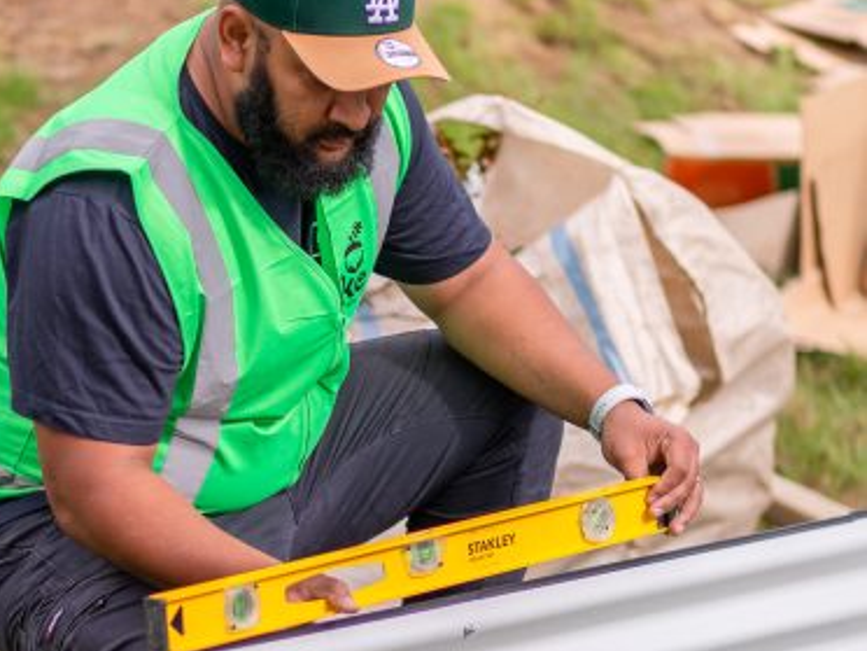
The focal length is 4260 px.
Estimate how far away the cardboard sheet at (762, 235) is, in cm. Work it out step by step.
Edge pixels: (778, 191), (778, 282)
True size ~ 24.1 cm
Size in the image = 282 - 191 = 91 px
Distance from the camera = focal length * true size / size in the image = 4260 * 24.1 / 91 = 1128.2 cm
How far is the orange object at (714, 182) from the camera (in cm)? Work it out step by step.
Edge pixels: (666, 174), (777, 180)
True size ~ 30.7 cm
Size in the image = sqrt((777 - 666)**2 + (180 - 174)**2) = 111 px
Distance from the camera = focal length * true size / size in the image = 4260 * 30.7 / 111 = 1178.2 cm
